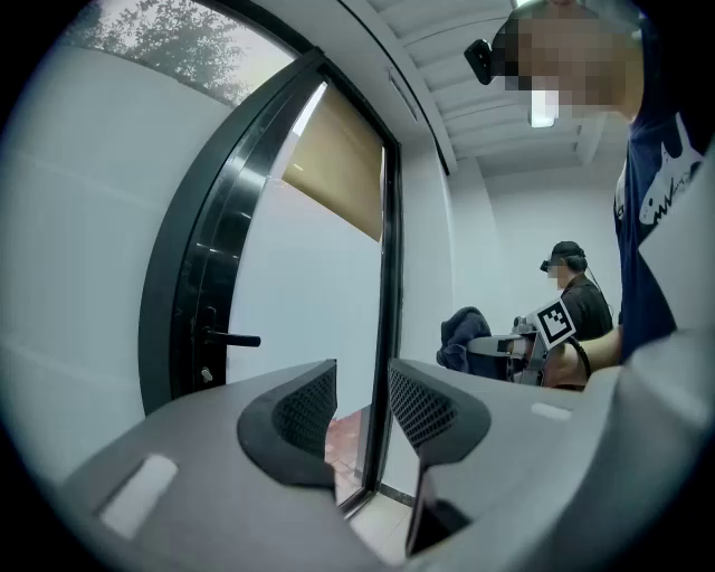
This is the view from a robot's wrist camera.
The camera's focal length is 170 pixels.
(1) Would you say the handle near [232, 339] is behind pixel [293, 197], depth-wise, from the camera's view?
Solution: no
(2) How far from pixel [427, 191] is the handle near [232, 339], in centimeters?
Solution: 122 centimeters
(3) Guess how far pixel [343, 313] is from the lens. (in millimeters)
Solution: 645 millimeters
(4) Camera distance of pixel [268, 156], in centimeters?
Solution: 39 centimeters
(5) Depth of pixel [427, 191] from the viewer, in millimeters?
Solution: 982 millimeters
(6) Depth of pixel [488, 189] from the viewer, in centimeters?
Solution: 124 centimeters
